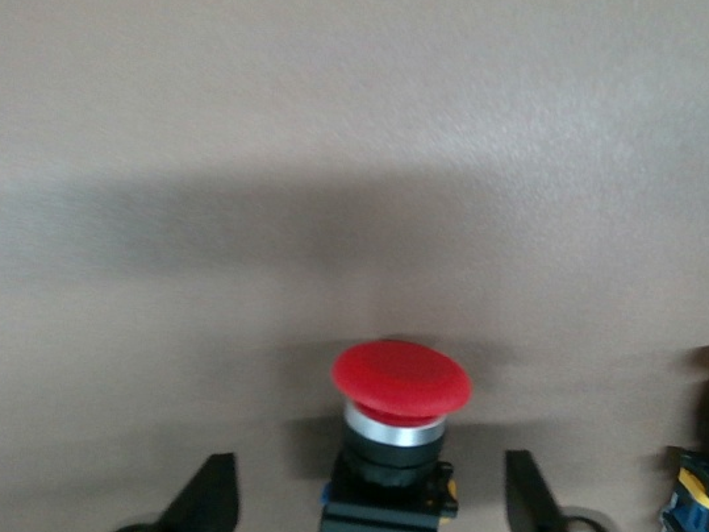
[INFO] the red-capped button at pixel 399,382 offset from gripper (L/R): Right 1 cm
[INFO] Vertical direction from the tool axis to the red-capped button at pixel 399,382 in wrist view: Up
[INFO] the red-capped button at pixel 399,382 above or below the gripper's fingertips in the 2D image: Above
